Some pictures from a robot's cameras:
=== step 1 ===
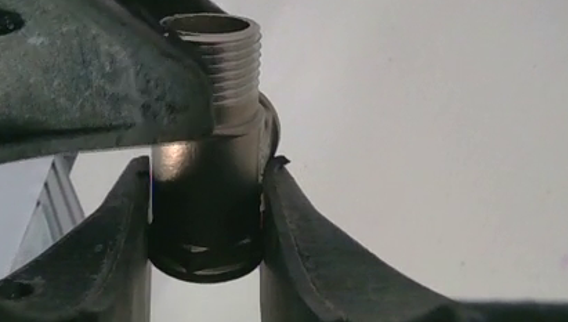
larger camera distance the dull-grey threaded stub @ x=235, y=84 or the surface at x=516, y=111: the surface at x=516, y=111
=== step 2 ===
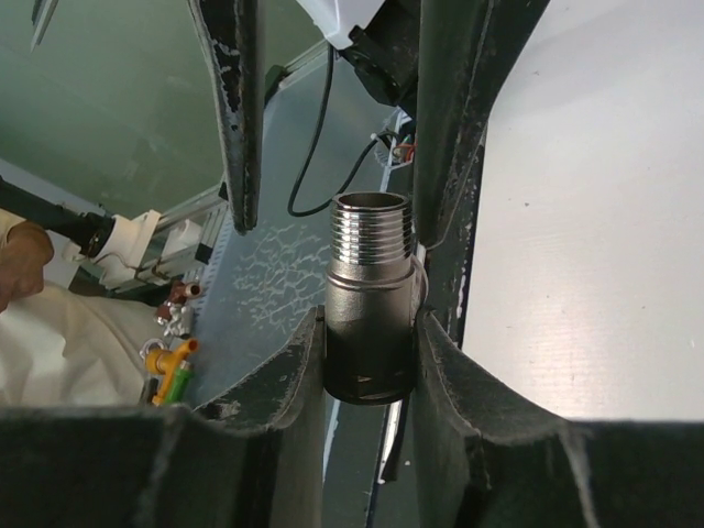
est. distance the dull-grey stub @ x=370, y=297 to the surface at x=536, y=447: 7.2 cm
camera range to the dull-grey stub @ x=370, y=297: 11.1 cm
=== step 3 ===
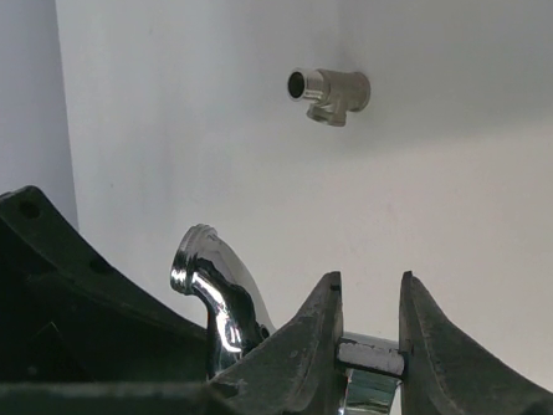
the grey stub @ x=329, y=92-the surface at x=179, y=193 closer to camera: the grey stub @ x=329, y=92
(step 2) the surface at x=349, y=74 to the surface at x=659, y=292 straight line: 58.5 cm
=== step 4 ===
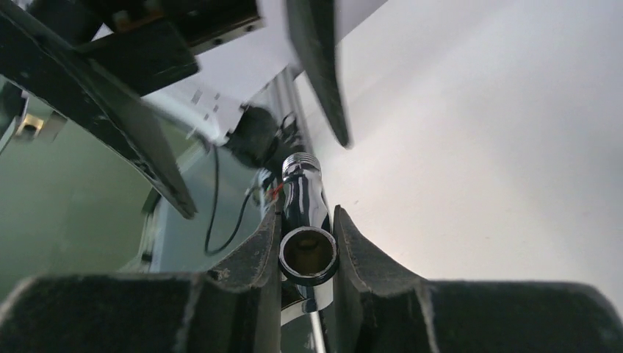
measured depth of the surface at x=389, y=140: 47.0 cm
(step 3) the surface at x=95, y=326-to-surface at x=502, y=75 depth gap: 6.5 cm
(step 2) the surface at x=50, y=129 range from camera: 161.0 cm
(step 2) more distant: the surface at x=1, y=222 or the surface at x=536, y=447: the surface at x=1, y=222
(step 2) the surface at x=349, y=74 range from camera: 74.1 cm
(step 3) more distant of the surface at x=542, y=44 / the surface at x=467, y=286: the surface at x=467, y=286
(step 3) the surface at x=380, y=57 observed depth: 33.4 cm
